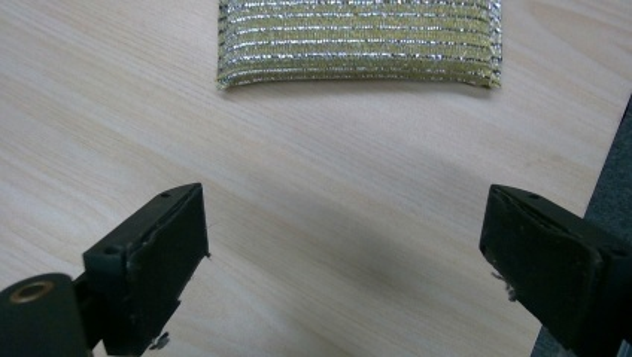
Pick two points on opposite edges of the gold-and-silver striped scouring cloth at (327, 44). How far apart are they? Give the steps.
True size: about 12.9 cm
Endpoints: (219, 44), (500, 44)
Size in pixels = 500 - 219 = 281 px
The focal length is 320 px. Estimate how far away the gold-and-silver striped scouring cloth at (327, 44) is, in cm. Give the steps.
Depth = focal length * true size / size in pixels = 320 * 12.9 / 281 = 14.7 cm
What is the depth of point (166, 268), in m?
0.073
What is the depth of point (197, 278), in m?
0.142
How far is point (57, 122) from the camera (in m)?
0.155
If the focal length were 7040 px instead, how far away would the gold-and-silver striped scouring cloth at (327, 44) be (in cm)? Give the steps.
Depth = focal length * true size / size in pixels = 7040 * 12.9 / 281 = 323.2 cm
